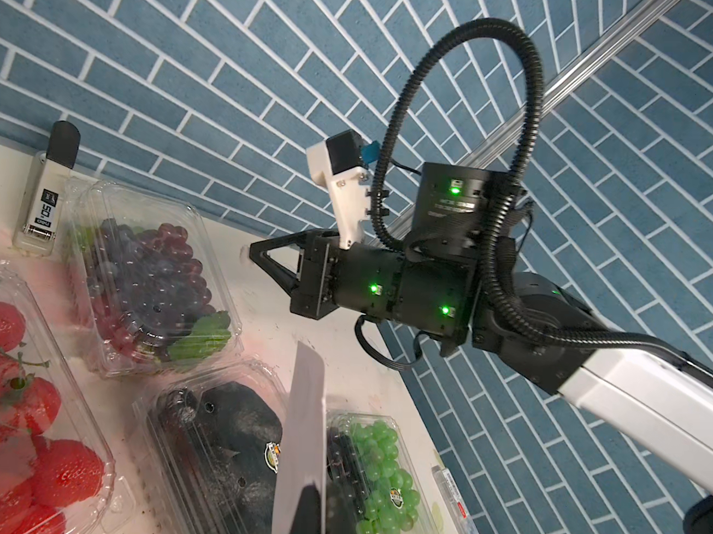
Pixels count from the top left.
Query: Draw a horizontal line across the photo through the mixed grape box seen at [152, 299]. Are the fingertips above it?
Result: no
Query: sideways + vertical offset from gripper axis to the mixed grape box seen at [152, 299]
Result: left 15.3 cm and down 7.7 cm
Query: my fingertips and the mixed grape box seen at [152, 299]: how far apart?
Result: about 28.5 cm
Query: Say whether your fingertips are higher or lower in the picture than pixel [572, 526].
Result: higher
